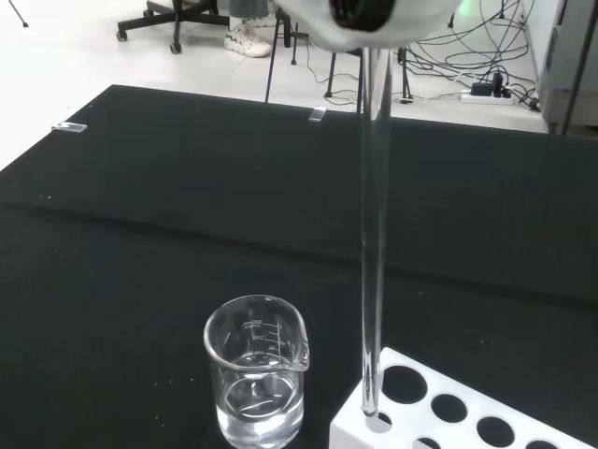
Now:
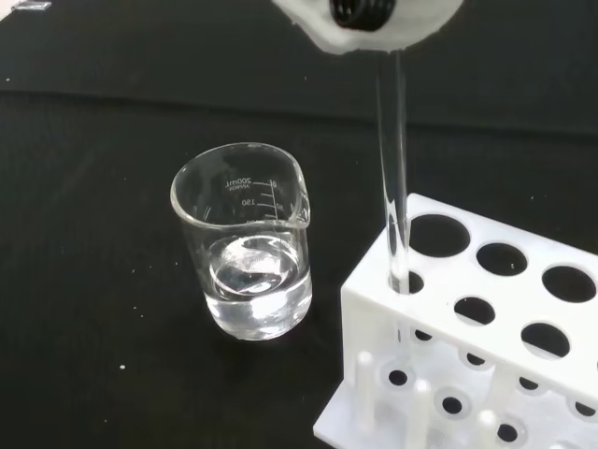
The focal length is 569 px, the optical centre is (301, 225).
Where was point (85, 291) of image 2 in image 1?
[115, 399]
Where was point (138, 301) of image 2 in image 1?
[159, 411]
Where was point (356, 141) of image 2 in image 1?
[343, 278]
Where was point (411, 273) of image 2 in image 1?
[382, 415]
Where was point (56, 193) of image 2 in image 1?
[91, 307]
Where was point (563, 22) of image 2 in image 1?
[517, 184]
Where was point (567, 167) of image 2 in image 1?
[511, 316]
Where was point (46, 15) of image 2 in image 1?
[82, 136]
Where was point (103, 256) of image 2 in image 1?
[130, 368]
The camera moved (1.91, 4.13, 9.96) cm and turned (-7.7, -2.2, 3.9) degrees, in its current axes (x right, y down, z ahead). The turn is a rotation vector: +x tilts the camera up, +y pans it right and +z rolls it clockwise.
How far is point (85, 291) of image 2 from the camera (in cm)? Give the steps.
Match in image 1: (115, 399)
Lens distortion: small
With the camera's turn undone = (115, 399) rotated by (7.7, 2.2, -3.9) degrees = (154, 328)
Parallax in x = 154 − 85 = 69 px
Pixels from centre = 154 − 301 = -147 px
Depth = (focal length × move right − pixels from centre × move ahead) ÷ parallax = (569 × 1.91 − (-147) × 9.96) ÷ 69 = (1086.79 − (-1464.12)) ÷ 69 = 2550.91 ÷ 69 = 37.0 cm
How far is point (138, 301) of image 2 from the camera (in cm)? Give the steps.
Match in image 1: (159, 411)
Lens distortion: small
With the camera's turn undone = (159, 411) rotated by (7.7, 2.2, -3.9) degrees = (196, 336)
Parallax in x = 196 − 138 = 58 px
Pixels from centre = 196 − 301 = -105 px
Depth = (focal length × move right − pixels from centre × move ahead) ÷ parallax = (569 × 1.91 − (-105) × 9.96) ÷ 58 = (1086.79 − (-1045.8)) ÷ 58 = 2132.59 ÷ 58 = 36.8 cm
